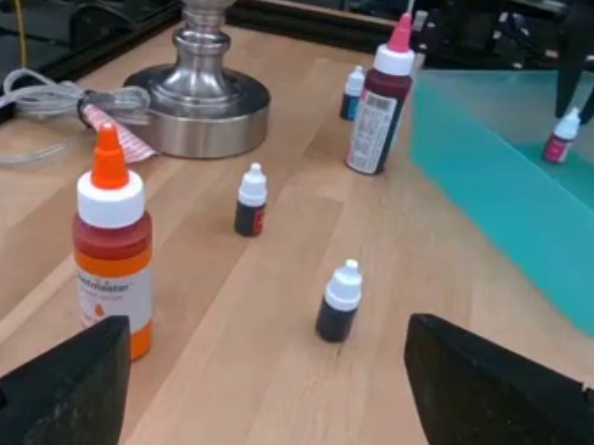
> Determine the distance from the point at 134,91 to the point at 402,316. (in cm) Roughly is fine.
26 cm
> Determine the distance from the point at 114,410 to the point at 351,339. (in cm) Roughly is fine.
24 cm
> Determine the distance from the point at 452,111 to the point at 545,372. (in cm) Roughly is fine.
38 cm
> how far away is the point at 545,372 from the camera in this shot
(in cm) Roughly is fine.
8 cm
